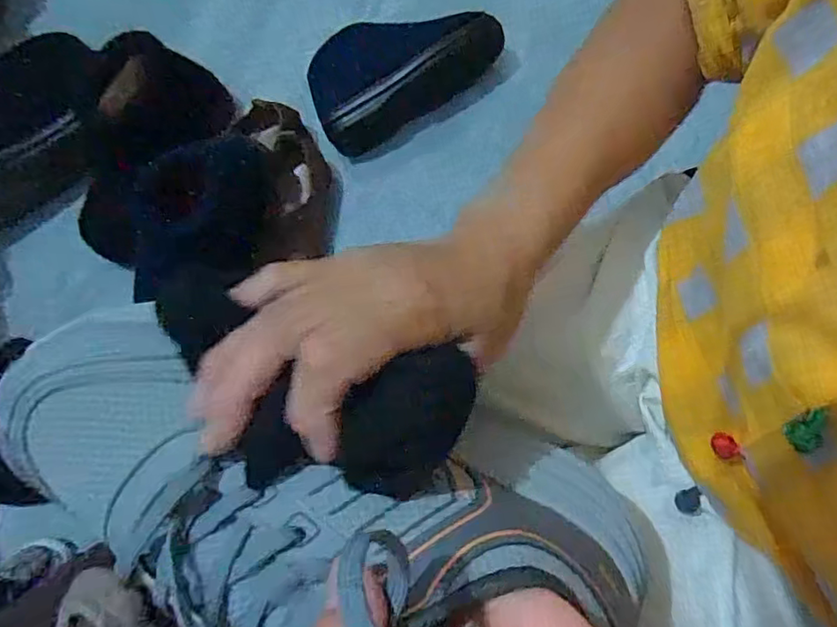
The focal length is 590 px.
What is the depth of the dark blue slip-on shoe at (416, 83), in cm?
86.2
